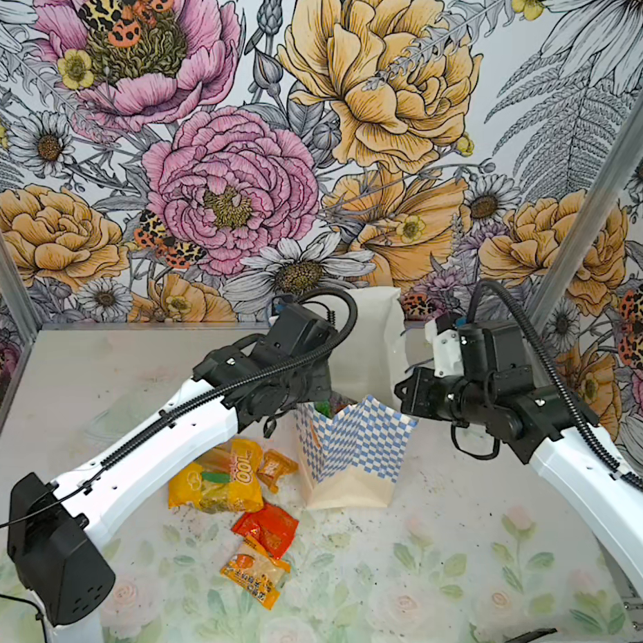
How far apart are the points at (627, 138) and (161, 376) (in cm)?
97.8
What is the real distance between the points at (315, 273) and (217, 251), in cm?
22.2
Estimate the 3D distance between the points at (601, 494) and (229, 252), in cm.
82.5
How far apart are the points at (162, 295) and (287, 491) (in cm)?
53.5
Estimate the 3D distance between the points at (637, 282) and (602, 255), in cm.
11.5
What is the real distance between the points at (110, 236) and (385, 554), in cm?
80.6
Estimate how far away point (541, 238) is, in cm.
110.3
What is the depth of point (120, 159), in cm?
95.7
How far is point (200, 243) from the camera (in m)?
1.091
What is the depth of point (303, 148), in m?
0.950
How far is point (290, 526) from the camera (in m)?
0.898
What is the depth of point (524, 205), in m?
1.042
